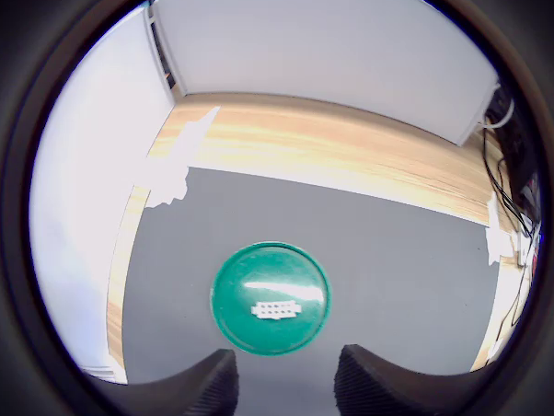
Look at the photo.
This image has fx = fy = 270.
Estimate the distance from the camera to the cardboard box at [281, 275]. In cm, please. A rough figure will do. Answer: not in this picture
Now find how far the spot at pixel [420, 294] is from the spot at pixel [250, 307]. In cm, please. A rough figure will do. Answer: roughly 13cm
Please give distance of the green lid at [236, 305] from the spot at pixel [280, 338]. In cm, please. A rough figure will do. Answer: roughly 4cm
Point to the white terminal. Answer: [277, 308]
